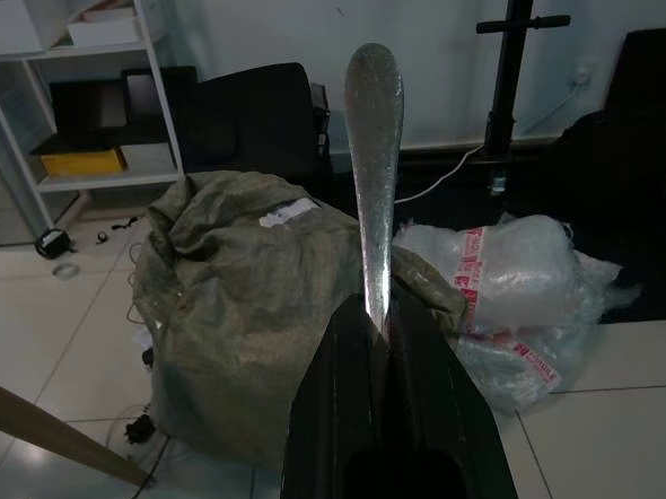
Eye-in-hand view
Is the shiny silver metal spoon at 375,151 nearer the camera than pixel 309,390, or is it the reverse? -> pixel 309,390
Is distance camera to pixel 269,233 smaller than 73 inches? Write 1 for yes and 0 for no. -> 1
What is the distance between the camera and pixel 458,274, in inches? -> 38.5 inches
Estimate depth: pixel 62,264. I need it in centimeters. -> 146.8 centimeters
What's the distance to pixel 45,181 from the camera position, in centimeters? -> 152.6 centimeters
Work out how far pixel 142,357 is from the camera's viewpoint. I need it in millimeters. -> 1129 millimeters
